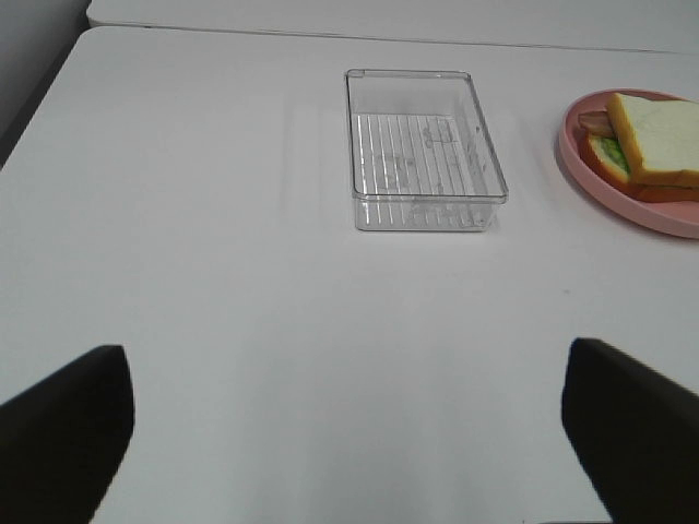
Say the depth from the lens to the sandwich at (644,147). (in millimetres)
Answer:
Around 506 millimeters.
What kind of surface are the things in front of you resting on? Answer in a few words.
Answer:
A plain white tabletop
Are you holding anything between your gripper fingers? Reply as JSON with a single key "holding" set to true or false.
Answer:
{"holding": false}
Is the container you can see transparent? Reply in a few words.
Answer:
Yes, it's clear.
